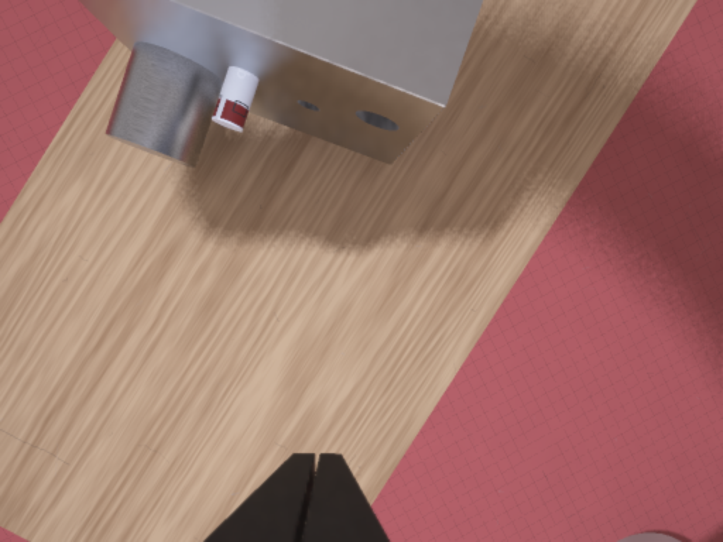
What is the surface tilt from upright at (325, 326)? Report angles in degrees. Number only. 90
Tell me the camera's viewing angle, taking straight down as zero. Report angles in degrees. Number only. 6
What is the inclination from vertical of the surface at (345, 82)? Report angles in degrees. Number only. 0
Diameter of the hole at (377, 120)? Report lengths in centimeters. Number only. 2.0
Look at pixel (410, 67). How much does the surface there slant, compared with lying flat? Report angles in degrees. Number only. 0
